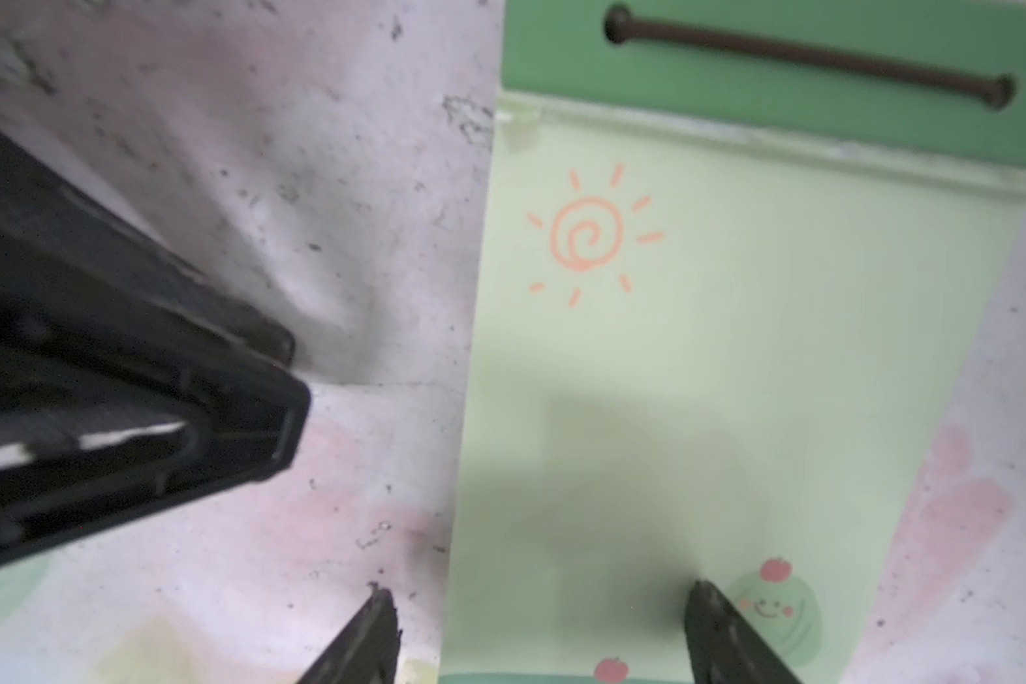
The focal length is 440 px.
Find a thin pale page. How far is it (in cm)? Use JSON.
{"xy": [735, 287], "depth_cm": 7.6}
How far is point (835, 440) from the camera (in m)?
0.085
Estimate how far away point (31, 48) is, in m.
0.072
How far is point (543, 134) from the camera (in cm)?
6.7
